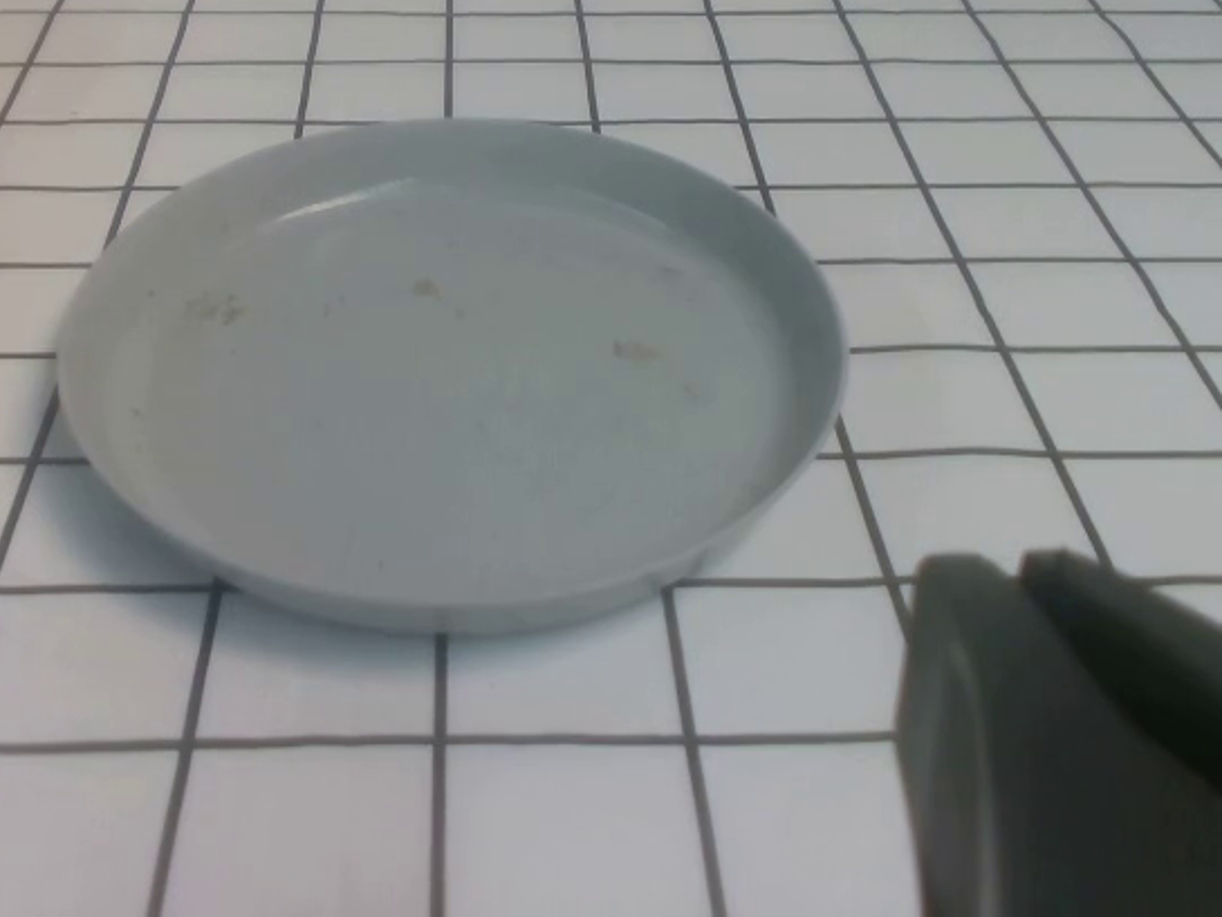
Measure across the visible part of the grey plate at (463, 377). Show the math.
Real size ≈ 18.9 cm
Edge pixels: (59, 376), (841, 376)
Apparent size = 841 − 59 = 782 px
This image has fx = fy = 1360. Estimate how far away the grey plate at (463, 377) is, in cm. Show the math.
Depth = focal length × real size ÷ apparent size = 1360 × 18.9 ÷ 782 = 32.9 cm
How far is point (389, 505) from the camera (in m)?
0.318
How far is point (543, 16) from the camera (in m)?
0.520
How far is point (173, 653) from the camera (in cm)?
28.8
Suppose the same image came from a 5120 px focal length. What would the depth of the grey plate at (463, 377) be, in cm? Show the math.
Depth = focal length × real size ÷ apparent size = 5120 × 18.9 ÷ 782 = 123.7 cm
